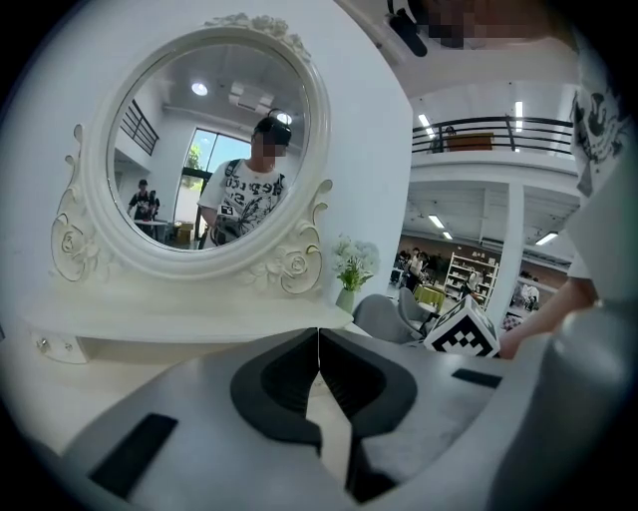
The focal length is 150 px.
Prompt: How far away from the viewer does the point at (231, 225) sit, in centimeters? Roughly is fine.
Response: Approx. 29 centimeters.

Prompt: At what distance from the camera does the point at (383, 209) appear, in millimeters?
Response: Approx. 616 millimeters.

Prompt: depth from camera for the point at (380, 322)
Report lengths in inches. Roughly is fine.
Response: Approx. 27 inches.

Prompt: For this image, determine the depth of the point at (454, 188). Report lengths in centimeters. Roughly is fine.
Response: Approx. 196 centimeters.

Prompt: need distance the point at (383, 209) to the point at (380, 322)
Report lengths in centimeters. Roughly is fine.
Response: Approx. 55 centimeters.

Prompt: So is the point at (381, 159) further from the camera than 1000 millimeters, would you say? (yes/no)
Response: No.

